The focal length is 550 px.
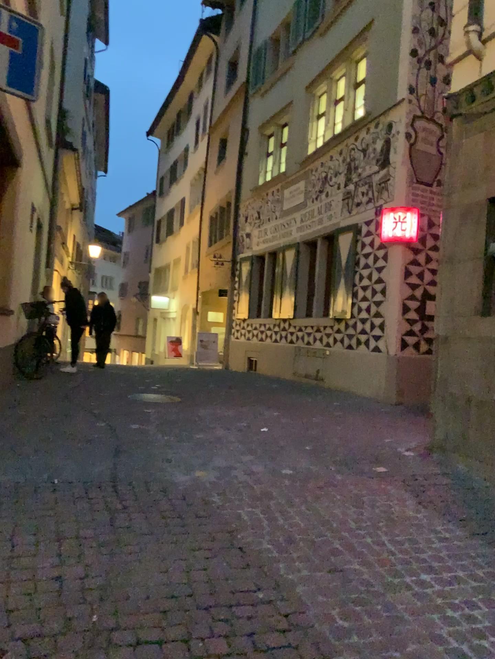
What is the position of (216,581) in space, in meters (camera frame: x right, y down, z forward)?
(-0.14, 1.24, 2.60)

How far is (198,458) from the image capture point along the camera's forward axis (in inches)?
180

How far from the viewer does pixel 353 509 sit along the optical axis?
12.2ft

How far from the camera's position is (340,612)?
248cm

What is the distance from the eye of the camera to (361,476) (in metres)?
4.50

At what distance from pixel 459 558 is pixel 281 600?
120 centimetres

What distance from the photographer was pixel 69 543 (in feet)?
9.12

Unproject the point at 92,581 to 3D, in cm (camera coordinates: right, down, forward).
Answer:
(-69, 116, 245)

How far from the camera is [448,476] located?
4.69 meters

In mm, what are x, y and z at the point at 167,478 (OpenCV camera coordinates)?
(-567, 1127, 3928)

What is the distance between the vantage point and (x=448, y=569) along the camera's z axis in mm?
2965

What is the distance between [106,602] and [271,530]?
1.21 m

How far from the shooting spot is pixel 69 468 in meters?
3.87

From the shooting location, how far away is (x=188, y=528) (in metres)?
3.17
